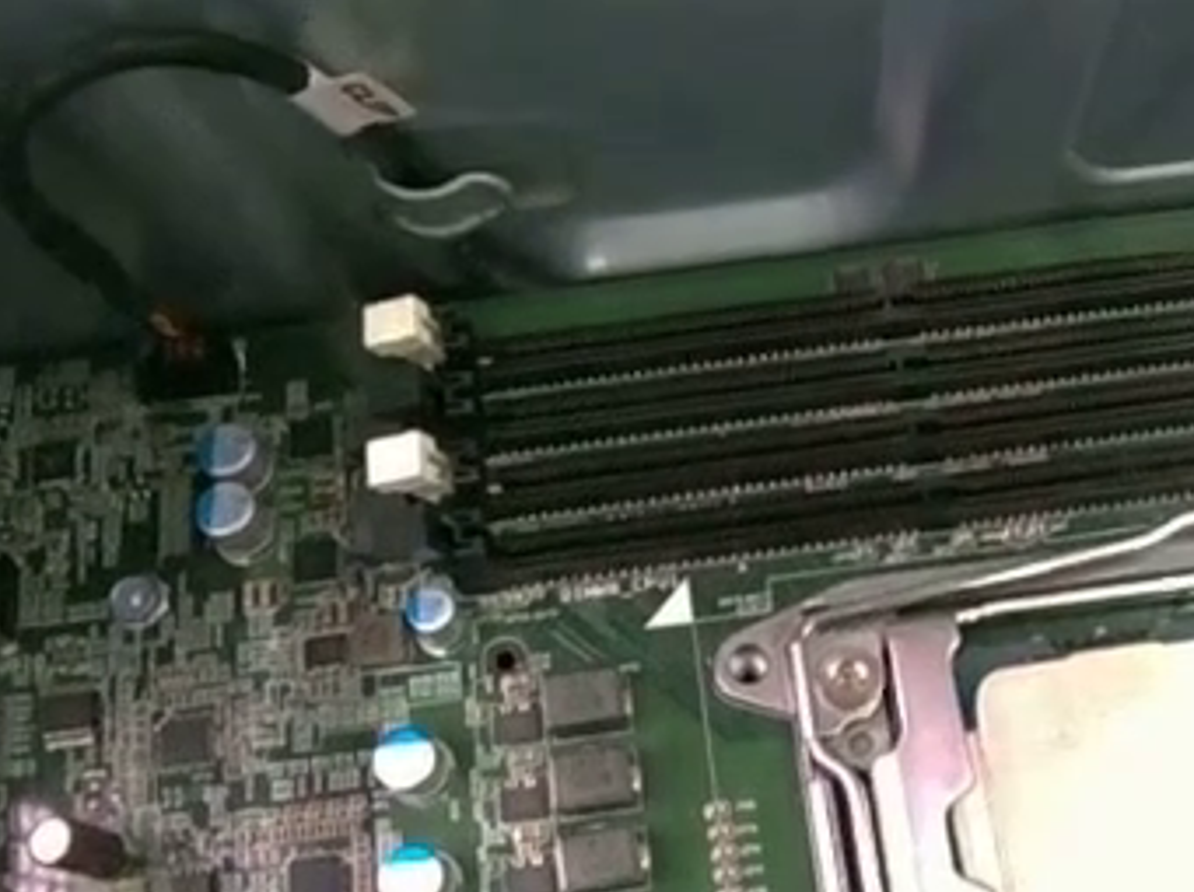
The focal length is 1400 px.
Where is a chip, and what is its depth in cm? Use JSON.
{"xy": [597, 774], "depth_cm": 17.6}
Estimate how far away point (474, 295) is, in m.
0.209
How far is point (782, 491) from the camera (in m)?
0.195
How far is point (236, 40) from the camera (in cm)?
15.7
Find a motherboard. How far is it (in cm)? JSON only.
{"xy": [470, 711], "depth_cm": 18.5}
